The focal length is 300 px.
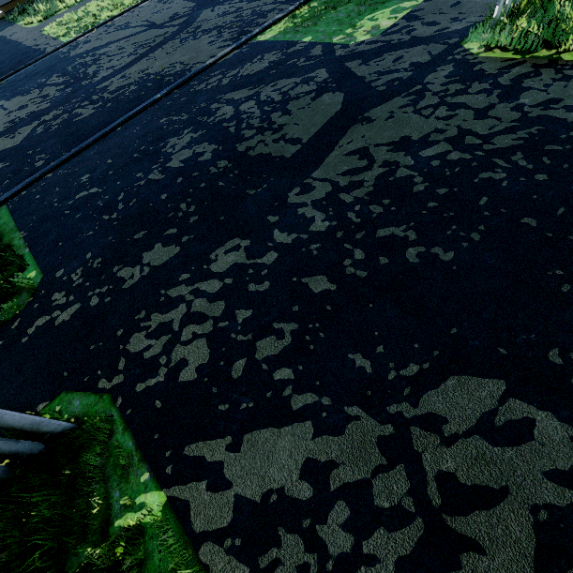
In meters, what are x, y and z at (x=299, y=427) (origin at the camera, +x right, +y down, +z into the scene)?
(0.08, 0.86, 1.82)

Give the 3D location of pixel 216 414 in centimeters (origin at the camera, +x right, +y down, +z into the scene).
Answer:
(-47, 86, 199)

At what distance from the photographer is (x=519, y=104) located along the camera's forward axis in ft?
9.92

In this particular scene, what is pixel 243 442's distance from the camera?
185 centimetres

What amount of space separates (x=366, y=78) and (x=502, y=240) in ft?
10.1

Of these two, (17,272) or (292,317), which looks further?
(17,272)

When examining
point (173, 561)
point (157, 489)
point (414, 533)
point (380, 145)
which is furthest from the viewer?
point (380, 145)

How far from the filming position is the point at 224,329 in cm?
236

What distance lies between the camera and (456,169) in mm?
2733

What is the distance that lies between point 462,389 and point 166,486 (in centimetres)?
186

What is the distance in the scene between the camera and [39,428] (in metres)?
1.93

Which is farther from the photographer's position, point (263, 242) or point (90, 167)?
point (90, 167)

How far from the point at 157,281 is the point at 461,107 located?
3615mm

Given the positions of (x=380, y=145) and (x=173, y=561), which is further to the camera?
(x=380, y=145)

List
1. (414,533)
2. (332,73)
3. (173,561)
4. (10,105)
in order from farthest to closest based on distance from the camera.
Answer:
(10,105) > (332,73) > (173,561) > (414,533)

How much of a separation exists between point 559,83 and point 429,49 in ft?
5.80

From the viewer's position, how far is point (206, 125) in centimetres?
435

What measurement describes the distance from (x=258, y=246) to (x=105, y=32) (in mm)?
10777

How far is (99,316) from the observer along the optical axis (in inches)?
109

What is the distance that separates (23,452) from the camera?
1.94 meters

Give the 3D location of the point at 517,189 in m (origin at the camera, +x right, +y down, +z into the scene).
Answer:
(1.84, -0.77, 2.44)

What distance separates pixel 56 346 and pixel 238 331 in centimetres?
176

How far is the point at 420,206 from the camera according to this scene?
2.59 meters
